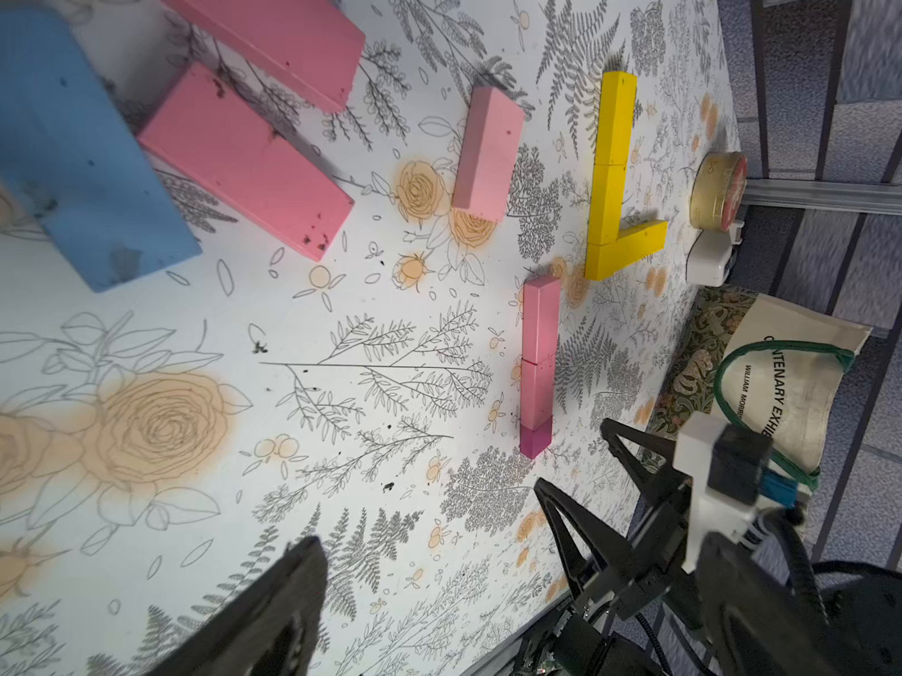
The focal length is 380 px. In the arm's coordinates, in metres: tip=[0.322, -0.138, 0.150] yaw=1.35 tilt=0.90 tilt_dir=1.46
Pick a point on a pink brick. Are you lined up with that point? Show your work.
Pink brick: pixel (496, 116)
Spot straight below the gripper: (283, 385)
Gap right in the image ≈ 0.120 m
Gap up in the image ≈ 0.109 m
Image right, in the arm's axes = (cos(yaw), sin(yaw)) = (cos(1.35), sin(1.35)) = (0.219, 0.976)
Image up, in the arm's axes = (-sin(yaw), cos(yaw)) = (-0.976, 0.219)
Move = gap right × image right + gap up × image up = 0.120 × (0.219, 0.976) + 0.109 × (-0.976, 0.219) = (-0.080, 0.141) m
Target = tip + move = (0.322, -0.138) + (-0.080, 0.141) = (0.242, 0.003) m
Distance to move = √((-0.080)² + 0.141²) = 0.162 m
Lined up (within 0.02 m)? 0.162 ≥ 0.02, so no
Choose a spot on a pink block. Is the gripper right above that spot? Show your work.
Pink block: pixel (206, 134)
Spot straight below the gripper: (283, 385)
Gap right in the image ≈ -0.010 m
Gap up in the image ≈ 0.093 m
Image right, in the arm's axes = (cos(yaw), sin(yaw)) = (cos(1.35), sin(1.35)) = (0.219, 0.976)
Image up, in the arm's axes = (-sin(yaw), cos(yaw)) = (-0.976, 0.219)
Move = gap right × image right + gap up × image up = -0.010 × (0.219, 0.976) + 0.093 × (-0.976, 0.219) = (-0.093, 0.011) m
Target = tip + move = (0.322, -0.138) + (-0.093, 0.011) = (0.229, -0.127) m
Distance to move = √((-0.093)² + 0.011²) = 0.094 m
Lined up (within 0.02 m)? 0.094 ≥ 0.02, so no
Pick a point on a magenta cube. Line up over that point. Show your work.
Magenta cube: pixel (533, 437)
Spot straight below the gripper: (283, 385)
Gap right in the image ≈ 0.173 m
Gap up in the image ≈ -0.116 m
Image right, in the arm's axes = (cos(yaw), sin(yaw)) = (cos(1.35), sin(1.35)) = (0.219, 0.976)
Image up, in the arm's axes = (-sin(yaw), cos(yaw)) = (-0.976, 0.219)
Move = gap right × image right + gap up × image up = 0.173 × (0.219, 0.976) + (-0.116) × (-0.976, 0.219) = (0.151, 0.143) m
Target = tip + move = (0.322, -0.138) + (0.151, 0.143) = (0.473, 0.005) m
Distance to move = √(0.151² + 0.143²) = 0.208 m
Already lined up (within 0.02 m)? 0.208 ≥ 0.02, so no
